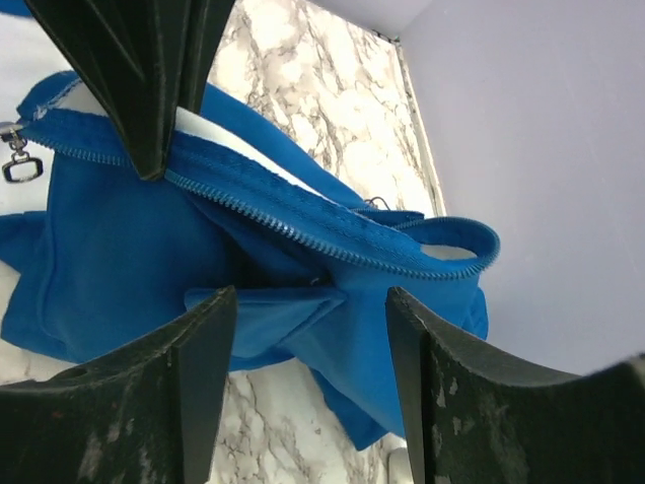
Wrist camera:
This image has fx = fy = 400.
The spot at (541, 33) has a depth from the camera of 59 centimeters.
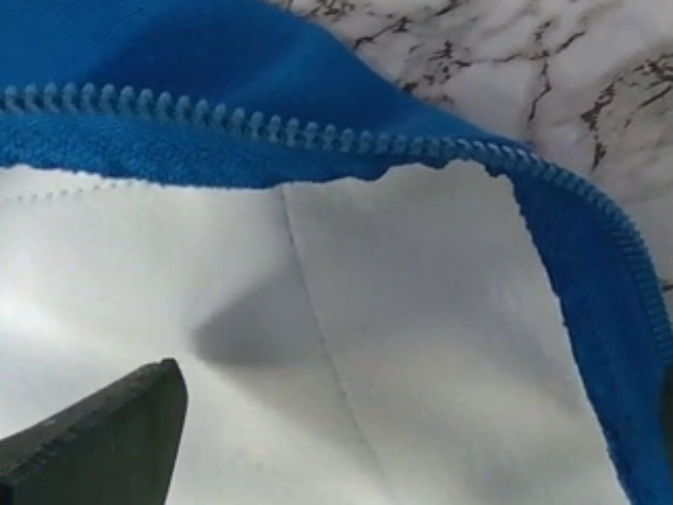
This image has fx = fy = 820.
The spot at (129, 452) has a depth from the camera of 13 centimeters.
